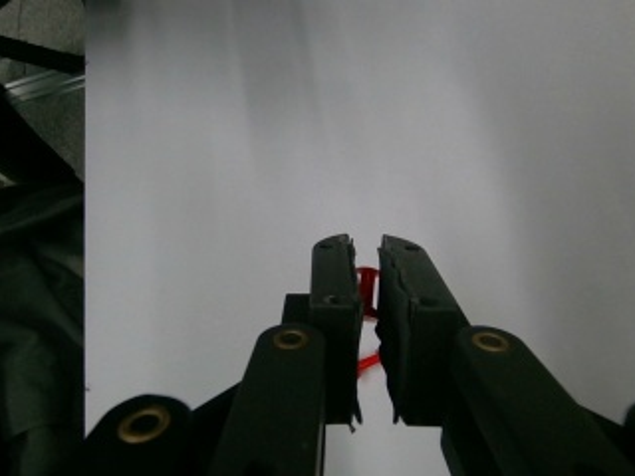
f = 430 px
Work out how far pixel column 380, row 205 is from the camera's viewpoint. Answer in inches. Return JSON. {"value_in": 8.1}
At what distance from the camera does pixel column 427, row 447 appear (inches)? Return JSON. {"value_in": 6.6}
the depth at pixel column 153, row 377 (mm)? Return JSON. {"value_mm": 203}
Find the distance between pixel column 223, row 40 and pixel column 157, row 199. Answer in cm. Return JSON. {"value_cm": 10.7}
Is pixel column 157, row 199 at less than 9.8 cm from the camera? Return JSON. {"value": false}
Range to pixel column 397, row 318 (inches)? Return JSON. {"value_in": 3.2}
